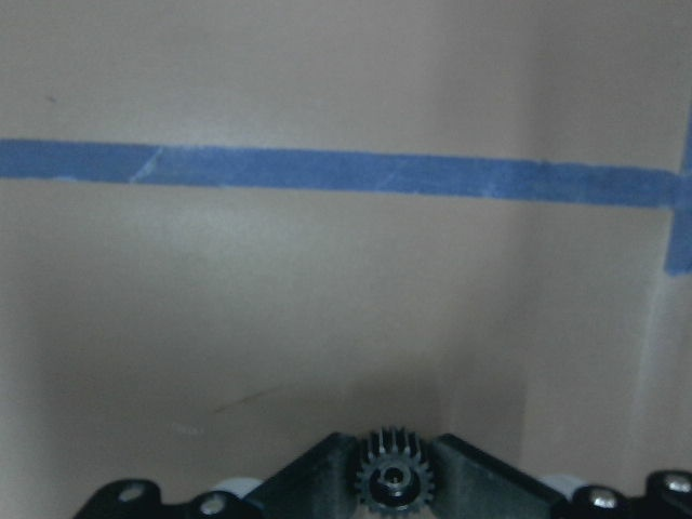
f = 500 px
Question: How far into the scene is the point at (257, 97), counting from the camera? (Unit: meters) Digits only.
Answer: 0.126

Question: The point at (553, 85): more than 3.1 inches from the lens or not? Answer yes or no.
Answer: Yes

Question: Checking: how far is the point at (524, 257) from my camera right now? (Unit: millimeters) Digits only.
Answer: 132

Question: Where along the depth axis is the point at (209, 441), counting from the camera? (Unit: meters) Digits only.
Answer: 0.144

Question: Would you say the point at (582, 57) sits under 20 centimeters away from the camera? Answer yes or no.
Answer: Yes

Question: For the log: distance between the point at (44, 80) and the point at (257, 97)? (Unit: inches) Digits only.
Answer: 2.1

